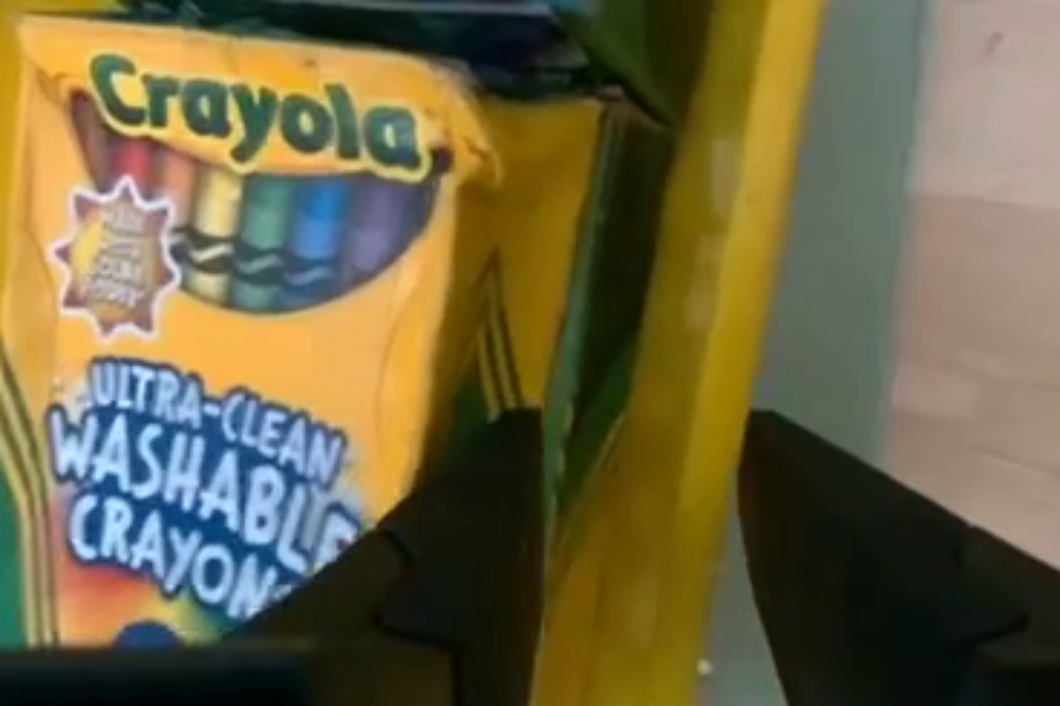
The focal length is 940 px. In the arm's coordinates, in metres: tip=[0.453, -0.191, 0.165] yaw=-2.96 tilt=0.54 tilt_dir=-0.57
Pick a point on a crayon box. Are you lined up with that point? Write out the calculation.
Crayon box: pixel (223, 327)
Where the gripper would land: (841, 361)
Gap right in the picture: about -0.050 m
Gap up in the picture: about 0.014 m
Picture right, in the arm's axes = (cos(yaw), sin(yaw)) = (cos(-2.96), sin(-2.96)) = (-0.984, -0.181)
Picture up, in the arm's axes = (-sin(yaw), cos(yaw)) = (0.181, -0.984)
Move = gap right * picture right + gap up * picture up = -0.050 * (-0.984, -0.181) + 0.014 * (0.181, -0.984) = (0.052, -0.005) m
Goal = tip + move = (0.453, -0.191) + (0.052, -0.005) = (0.505, -0.196) m
Distance to move = sqrt(0.052^2 + (-0.005)^2) = 0.052 m
Lined up (within 0.02 m)? 0.052 >= 0.02, so no
